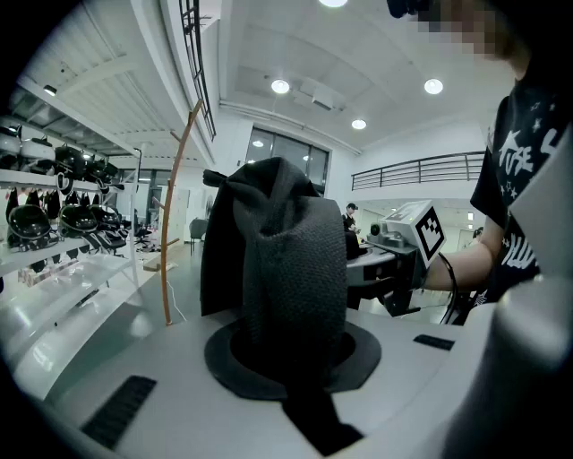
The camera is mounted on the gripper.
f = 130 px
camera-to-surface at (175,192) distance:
350 centimetres
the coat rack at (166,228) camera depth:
64 centimetres
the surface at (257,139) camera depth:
482 centimetres
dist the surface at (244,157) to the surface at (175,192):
270 centimetres
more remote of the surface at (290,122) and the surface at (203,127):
the surface at (290,122)
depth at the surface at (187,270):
203 centimetres
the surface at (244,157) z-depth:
453 centimetres
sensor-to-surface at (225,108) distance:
381 centimetres
